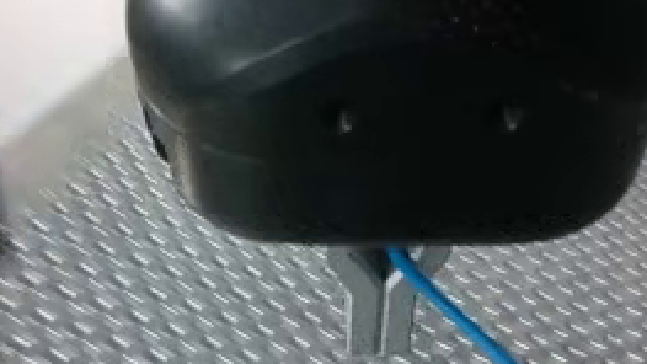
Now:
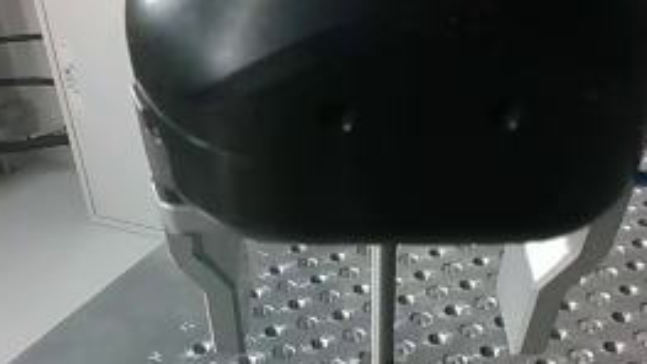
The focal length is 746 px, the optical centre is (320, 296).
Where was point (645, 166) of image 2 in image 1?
hidden
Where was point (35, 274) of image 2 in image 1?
out of view
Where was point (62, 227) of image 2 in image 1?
out of view
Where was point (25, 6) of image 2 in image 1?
out of view
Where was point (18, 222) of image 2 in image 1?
out of view
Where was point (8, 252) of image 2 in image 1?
out of view
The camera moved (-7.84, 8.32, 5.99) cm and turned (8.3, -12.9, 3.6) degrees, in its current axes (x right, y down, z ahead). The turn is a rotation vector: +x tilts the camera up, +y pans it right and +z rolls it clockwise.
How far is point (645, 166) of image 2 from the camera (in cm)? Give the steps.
Match in image 1: hidden, so can't triangulate
Depth ≈ 39.5 cm
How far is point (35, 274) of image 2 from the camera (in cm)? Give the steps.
Match in image 1: out of view, so can't triangulate
Depth ≈ 159.2 cm
